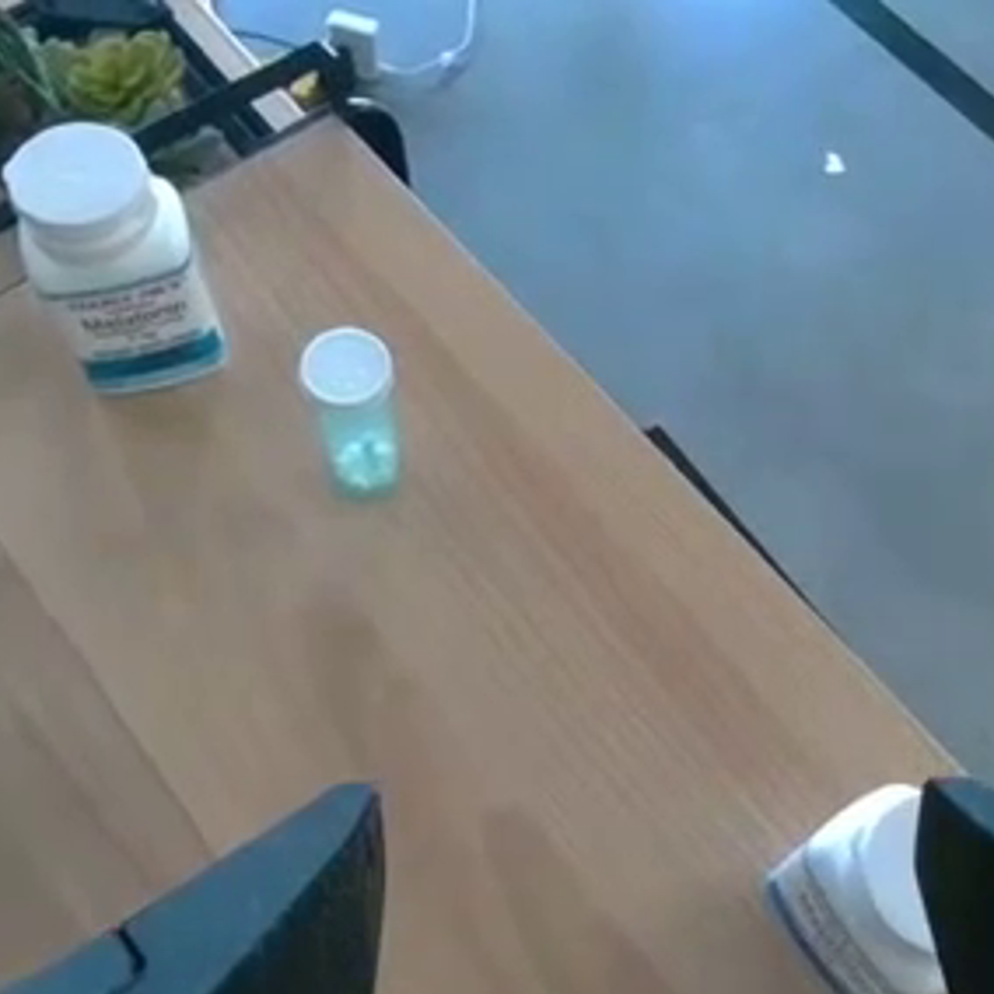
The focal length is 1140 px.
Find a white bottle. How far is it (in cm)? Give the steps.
Pixel: (106, 246)
Edges: (69, 125), (150, 386)
Size in the image = √((150 - 69)² + (386 - 125)²) = 273 px
Actual size ≈ 8.5 cm
Depth = focal length · actual size / size in the image = 1140 · 8.5 / 273 = 35.5 cm
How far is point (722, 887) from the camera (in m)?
0.341
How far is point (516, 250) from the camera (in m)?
1.668
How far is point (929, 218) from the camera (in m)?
1.731
